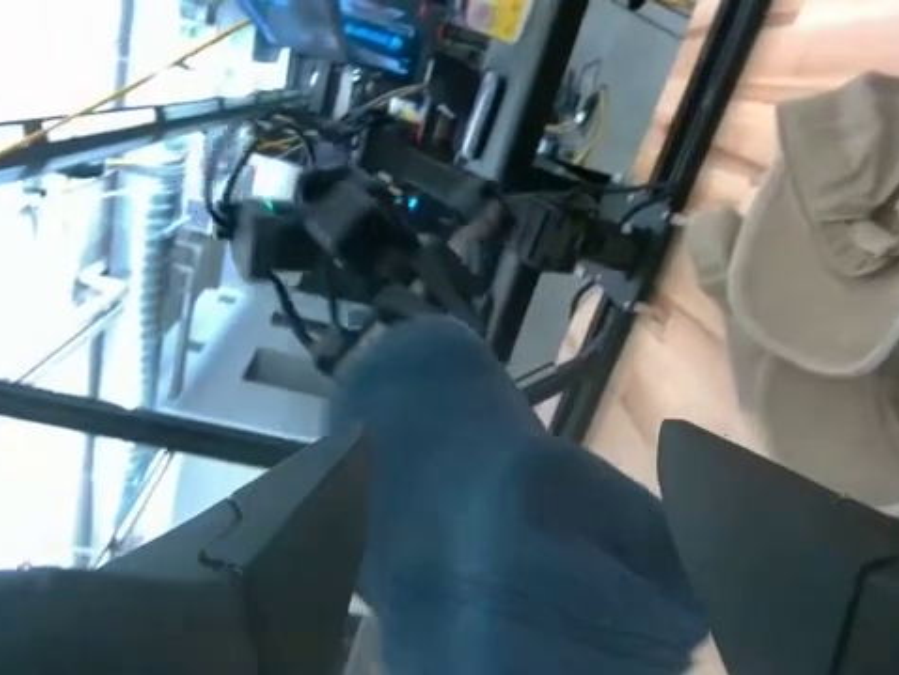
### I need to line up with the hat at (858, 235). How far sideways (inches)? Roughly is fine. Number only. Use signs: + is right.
9

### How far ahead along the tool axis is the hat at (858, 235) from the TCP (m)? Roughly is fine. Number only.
0.28

